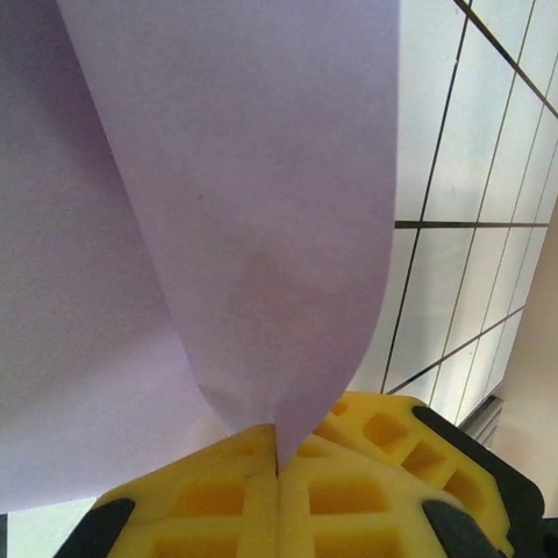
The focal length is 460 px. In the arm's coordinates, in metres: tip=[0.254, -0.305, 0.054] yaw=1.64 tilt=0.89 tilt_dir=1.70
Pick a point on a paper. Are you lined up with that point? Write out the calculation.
Paper: pixel (44, 380)
Where the gripper would land if it went straight down: (139, 371)
Offset right in the image ≈ -0.023 m
Offset up in the image ≈ 0.010 m
Image right, in the arm's axes = (cos(yaw), sin(yaw)) = (cos(1.64), sin(1.64)) = (-0.069, 0.998)
Image up, in the arm's axes = (-sin(yaw), cos(yaw)) = (-0.998, -0.069)
Move = offset right · image right + offset up · image up = -0.023 · (-0.069, 0.998) + 0.010 · (-0.998, -0.069) = (-0.008, -0.024) m
Goal = tip + move = (0.254, -0.305) + (-0.008, -0.024) = (0.246, -0.329) m
Distance to move = √((-0.008)² + (-0.024)²) = 0.025 m
Lined up (within 0.02 m)? 0.025 ≥ 0.02, so no
